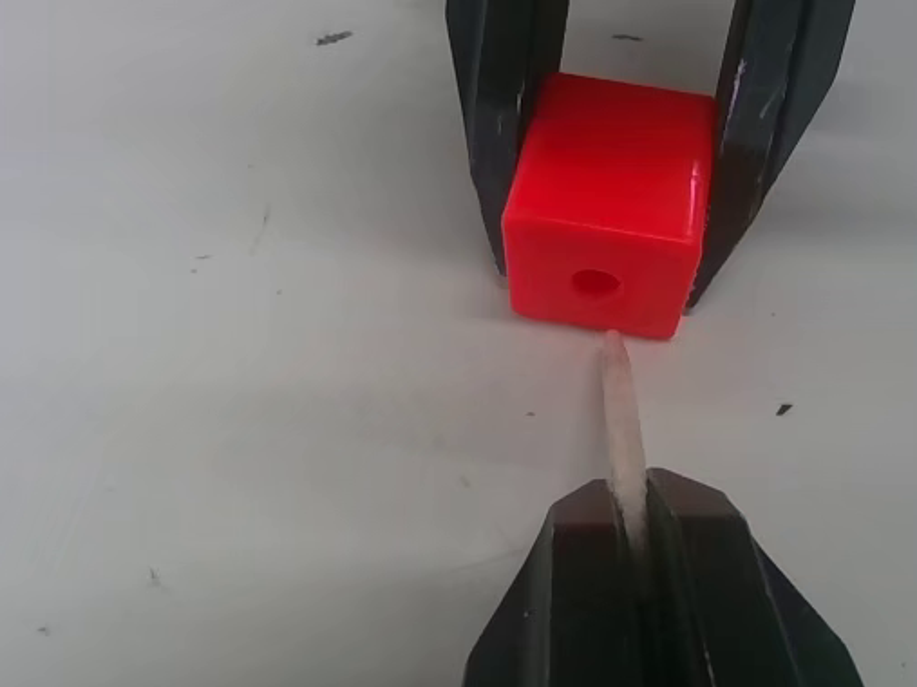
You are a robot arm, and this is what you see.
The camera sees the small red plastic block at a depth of 4.0 inches.
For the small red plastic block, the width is 1.1 inches.
